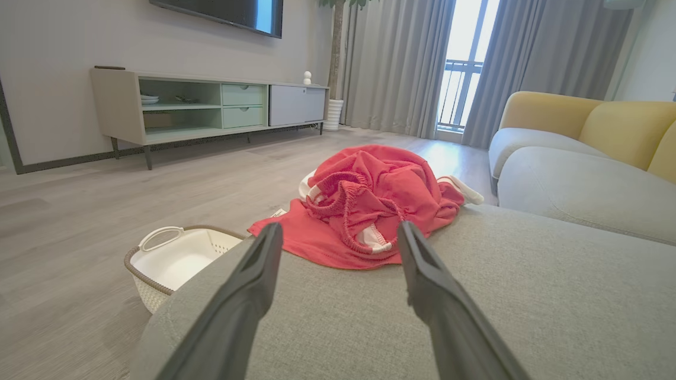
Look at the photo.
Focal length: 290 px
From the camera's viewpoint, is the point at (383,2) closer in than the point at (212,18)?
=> No
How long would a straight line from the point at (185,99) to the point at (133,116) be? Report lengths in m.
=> Approximately 0.53 metres
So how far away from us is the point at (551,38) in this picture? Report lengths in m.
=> Approximately 3.03 metres
